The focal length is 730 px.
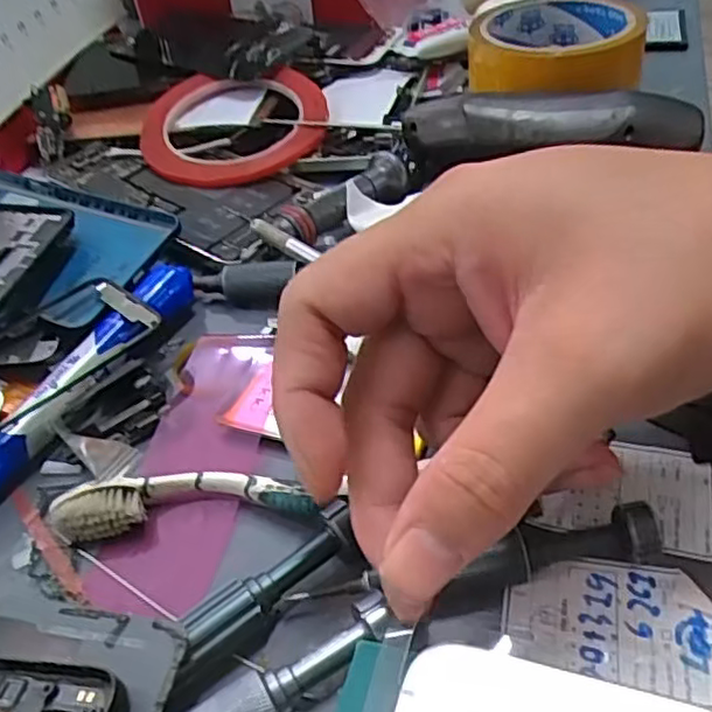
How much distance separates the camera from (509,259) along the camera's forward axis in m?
0.167

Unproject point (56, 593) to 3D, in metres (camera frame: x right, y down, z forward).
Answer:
(-0.093, 0.074, 0.226)

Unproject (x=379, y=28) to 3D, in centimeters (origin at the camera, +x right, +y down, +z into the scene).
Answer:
(1.5, -20.9, 46.5)

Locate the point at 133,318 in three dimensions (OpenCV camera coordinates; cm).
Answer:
(-9.0, -1.5, 29.6)

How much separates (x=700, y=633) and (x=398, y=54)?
39.7 centimetres

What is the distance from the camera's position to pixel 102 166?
16.64 inches

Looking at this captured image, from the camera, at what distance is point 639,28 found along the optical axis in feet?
1.252

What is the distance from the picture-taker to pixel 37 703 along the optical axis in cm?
18.7

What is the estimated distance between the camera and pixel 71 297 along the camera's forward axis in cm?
32.4

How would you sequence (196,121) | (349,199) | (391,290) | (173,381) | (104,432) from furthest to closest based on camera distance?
(196,121), (349,199), (173,381), (104,432), (391,290)

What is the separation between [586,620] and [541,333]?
92 millimetres

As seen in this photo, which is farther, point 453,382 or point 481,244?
point 453,382

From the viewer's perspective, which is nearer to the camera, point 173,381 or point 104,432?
point 104,432

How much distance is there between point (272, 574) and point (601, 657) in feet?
0.306

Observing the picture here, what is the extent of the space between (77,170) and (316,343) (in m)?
0.299

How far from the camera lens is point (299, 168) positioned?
40.2 centimetres

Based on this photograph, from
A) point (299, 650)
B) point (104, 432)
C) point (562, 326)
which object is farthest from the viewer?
point (104, 432)

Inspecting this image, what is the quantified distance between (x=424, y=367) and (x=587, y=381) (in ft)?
0.186

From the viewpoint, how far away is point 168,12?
0.583 meters

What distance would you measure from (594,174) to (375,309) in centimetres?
6.1

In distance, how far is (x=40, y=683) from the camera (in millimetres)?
191

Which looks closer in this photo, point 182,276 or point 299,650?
point 299,650

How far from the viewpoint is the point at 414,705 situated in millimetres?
166
